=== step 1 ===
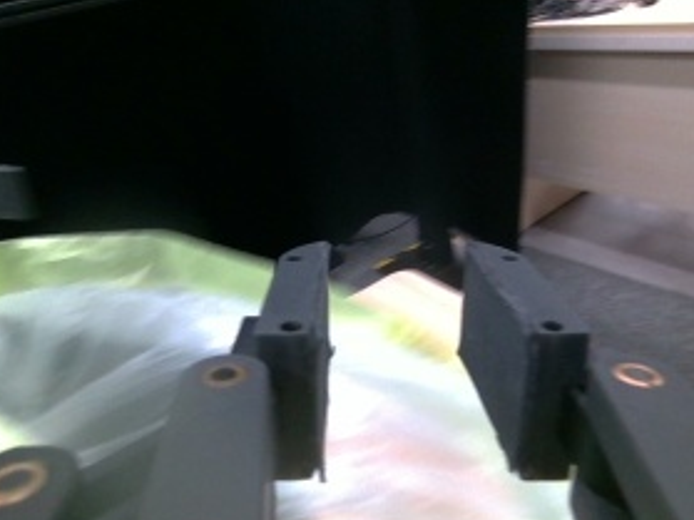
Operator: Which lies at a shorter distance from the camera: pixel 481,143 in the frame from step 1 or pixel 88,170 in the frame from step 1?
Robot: Pixel 88,170 in the frame from step 1
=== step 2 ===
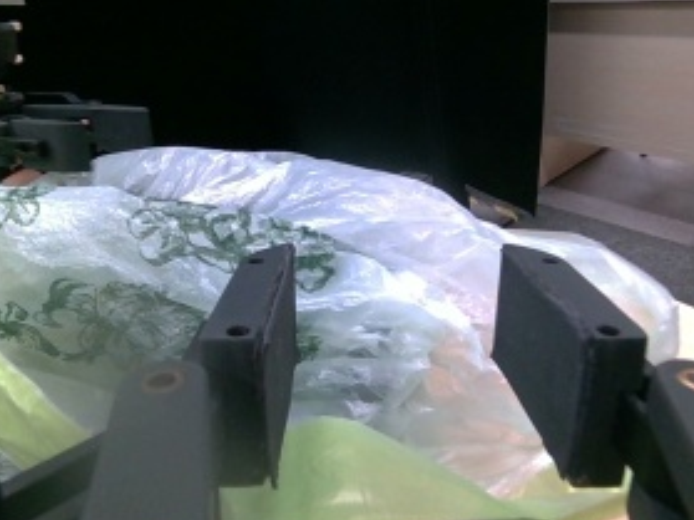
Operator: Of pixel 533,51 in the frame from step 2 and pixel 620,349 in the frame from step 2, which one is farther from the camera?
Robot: Pixel 533,51 in the frame from step 2
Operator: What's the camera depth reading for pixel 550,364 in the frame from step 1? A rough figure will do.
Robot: About 8 centimeters
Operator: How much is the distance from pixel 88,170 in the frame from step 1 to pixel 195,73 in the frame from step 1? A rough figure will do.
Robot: About 34 centimeters
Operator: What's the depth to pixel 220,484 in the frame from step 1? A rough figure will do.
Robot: About 5 centimeters
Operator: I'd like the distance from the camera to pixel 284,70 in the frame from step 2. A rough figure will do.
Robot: About 148 centimeters
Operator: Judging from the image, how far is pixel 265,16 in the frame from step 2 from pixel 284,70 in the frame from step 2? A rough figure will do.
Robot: About 15 centimeters
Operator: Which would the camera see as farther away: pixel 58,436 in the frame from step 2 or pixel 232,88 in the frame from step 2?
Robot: Pixel 232,88 in the frame from step 2
